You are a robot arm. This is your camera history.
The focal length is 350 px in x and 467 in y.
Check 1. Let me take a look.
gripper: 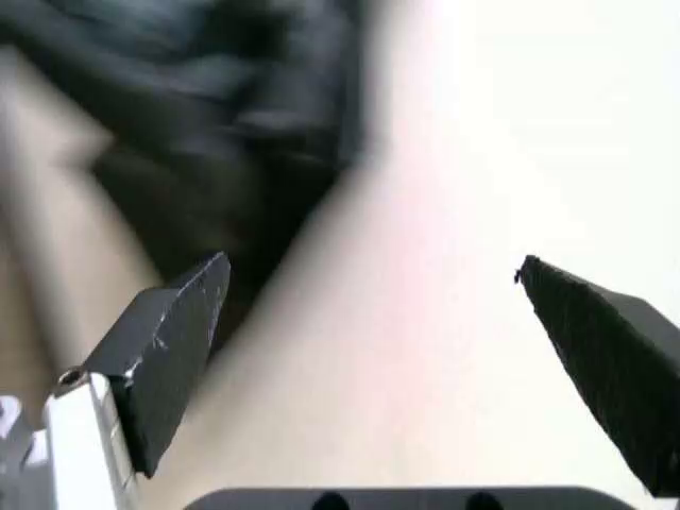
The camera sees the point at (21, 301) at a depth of 502 millimeters.
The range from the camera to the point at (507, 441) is 258 millimeters.
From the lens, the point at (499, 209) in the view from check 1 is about 281 millimeters away.
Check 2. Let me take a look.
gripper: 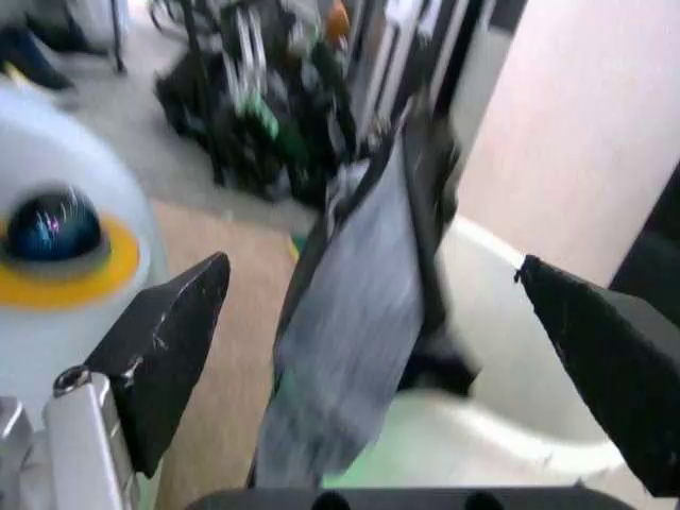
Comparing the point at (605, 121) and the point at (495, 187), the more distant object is the point at (495, 187).
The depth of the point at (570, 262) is 561 millimeters.
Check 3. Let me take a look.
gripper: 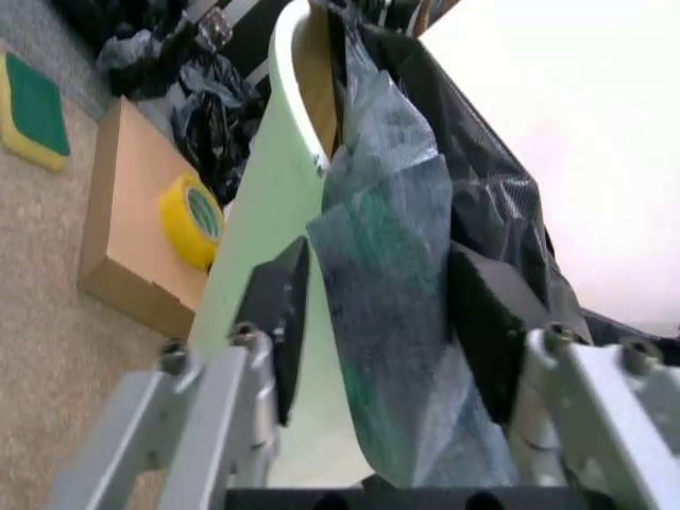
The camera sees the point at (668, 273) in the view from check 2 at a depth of 394 millimeters.
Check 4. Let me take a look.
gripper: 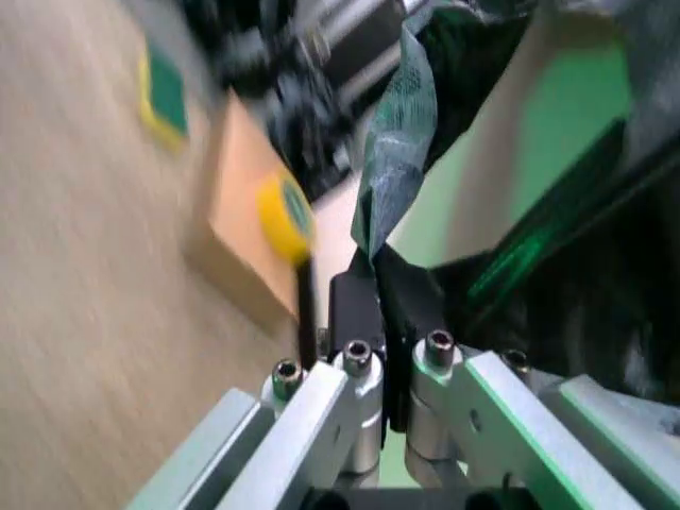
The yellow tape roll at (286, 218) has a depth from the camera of 568 millimeters.
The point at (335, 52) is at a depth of 1075 millimeters.
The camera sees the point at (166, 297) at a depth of 419 millimeters.
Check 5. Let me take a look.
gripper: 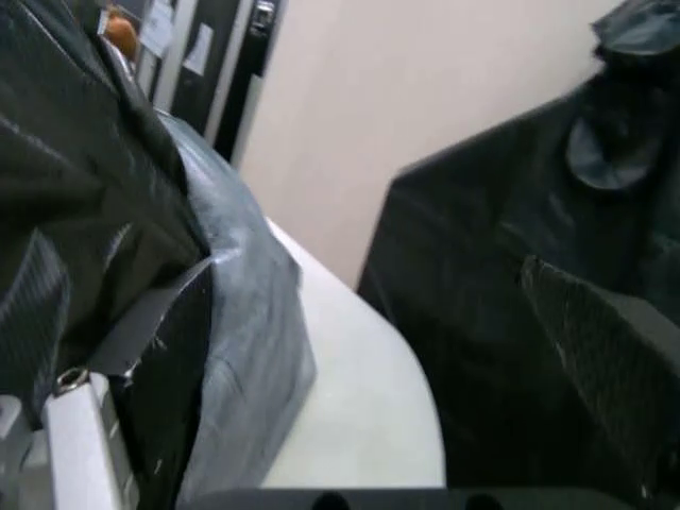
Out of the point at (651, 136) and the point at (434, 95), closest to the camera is the point at (651, 136).
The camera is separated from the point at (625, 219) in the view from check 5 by 235 millimeters.
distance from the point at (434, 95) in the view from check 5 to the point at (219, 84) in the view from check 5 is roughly 839 millimeters
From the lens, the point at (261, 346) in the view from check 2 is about 582 millimeters away.
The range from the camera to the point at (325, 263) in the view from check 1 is 332 millimeters.
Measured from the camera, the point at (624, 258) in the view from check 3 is 415 millimeters away.
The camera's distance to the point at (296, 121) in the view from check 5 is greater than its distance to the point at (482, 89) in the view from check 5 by 249 millimeters.
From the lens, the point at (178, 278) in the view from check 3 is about 537 millimeters away.
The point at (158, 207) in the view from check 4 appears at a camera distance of 456 millimeters.
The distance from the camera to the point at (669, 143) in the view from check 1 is 243 millimeters.
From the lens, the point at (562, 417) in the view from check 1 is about 247 millimeters away.
